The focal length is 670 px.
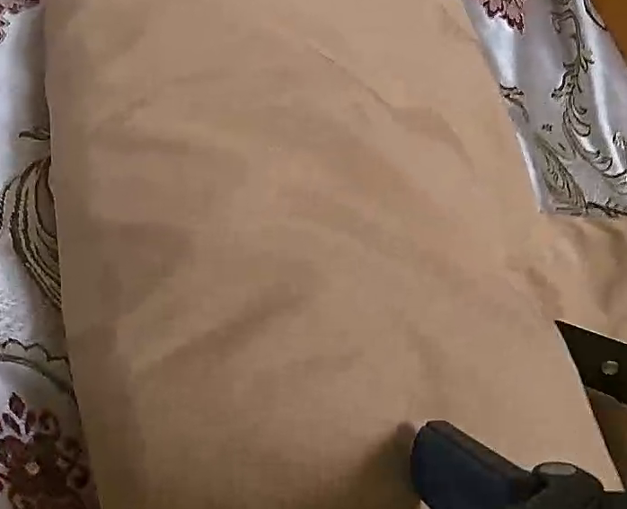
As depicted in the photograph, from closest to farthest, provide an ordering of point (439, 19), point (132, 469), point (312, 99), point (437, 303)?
point (132, 469) → point (437, 303) → point (312, 99) → point (439, 19)

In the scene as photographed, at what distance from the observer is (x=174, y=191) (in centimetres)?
18.0

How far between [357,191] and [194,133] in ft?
0.17

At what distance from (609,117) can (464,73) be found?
22.4 cm

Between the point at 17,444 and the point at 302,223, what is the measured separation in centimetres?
10.4

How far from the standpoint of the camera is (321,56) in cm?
23.7

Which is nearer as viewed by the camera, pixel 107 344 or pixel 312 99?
pixel 107 344

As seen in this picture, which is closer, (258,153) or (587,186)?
(258,153)

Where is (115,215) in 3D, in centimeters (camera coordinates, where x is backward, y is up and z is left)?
(-17.8, 1.1, 5.4)

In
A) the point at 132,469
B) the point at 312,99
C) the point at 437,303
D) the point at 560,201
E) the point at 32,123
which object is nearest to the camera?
the point at 132,469

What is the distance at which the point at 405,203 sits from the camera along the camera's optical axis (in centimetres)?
21.1

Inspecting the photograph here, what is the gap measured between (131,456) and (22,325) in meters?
0.08

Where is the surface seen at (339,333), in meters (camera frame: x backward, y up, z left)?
(-0.165, -0.019, -0.007)

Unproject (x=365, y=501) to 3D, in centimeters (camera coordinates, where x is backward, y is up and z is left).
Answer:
(-14.2, -5.5, -1.3)

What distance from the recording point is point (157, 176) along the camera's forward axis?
0.18 meters

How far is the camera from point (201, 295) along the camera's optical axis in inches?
6.41

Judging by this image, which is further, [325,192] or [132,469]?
[325,192]

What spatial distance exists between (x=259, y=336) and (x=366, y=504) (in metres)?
0.05

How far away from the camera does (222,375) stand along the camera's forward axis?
0.497 ft

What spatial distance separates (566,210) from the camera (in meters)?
0.37

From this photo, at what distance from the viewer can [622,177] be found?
44.3cm

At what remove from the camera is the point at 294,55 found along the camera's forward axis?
0.23 metres

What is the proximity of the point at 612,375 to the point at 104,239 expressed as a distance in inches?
7.78
